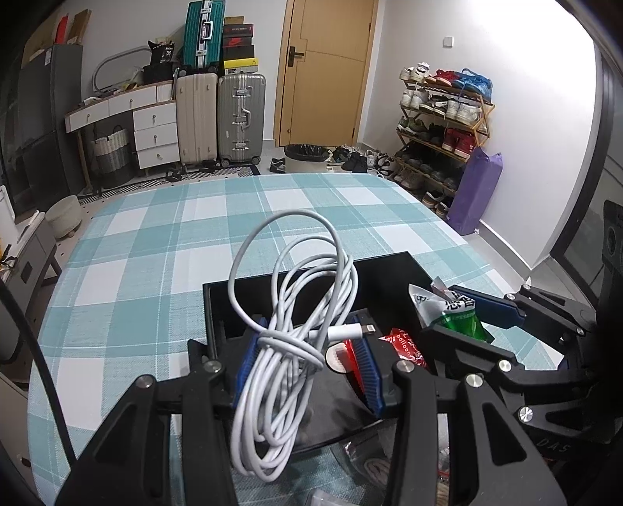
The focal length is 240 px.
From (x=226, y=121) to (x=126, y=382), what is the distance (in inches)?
68.62

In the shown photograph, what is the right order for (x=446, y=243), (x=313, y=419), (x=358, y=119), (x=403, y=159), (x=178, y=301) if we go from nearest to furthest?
(x=313, y=419) → (x=178, y=301) → (x=446, y=243) → (x=403, y=159) → (x=358, y=119)

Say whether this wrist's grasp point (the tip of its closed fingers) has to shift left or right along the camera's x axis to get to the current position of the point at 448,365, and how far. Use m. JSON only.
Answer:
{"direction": "right", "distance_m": 0.071}

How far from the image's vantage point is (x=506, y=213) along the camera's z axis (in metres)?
1.087

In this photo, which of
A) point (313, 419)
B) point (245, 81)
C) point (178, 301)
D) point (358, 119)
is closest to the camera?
point (313, 419)

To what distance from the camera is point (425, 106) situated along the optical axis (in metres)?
1.166

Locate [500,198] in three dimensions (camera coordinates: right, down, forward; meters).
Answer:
(1.188, -0.376, 1.109)

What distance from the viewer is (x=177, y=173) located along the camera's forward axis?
1.483 metres

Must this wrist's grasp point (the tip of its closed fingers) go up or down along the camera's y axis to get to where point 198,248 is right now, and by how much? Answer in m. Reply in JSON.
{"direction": "up", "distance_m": 0.048}

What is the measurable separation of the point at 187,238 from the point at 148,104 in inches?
64.45

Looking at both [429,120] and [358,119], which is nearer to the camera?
[429,120]

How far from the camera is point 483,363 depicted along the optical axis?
82mm

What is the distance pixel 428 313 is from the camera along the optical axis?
0.116 metres

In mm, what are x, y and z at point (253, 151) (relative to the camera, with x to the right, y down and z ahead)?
(-434, -815, 1660)

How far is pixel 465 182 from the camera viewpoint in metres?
1.106

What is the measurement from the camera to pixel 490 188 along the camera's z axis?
43.12 inches

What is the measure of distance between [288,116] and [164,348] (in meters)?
2.326

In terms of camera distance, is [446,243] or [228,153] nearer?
[446,243]

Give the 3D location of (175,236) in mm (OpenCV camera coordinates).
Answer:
(-191, -32, 301)

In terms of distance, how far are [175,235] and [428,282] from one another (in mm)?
320

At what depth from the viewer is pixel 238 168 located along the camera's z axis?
1.643 metres

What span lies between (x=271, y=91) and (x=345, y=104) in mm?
784

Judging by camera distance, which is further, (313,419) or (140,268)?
(140,268)

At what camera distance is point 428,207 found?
143.5 centimetres

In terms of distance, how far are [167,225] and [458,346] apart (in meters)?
0.382

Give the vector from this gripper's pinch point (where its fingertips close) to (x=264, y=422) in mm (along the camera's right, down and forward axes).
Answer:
(-19, 35, -47)

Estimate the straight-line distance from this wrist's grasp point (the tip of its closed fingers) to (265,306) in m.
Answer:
0.063
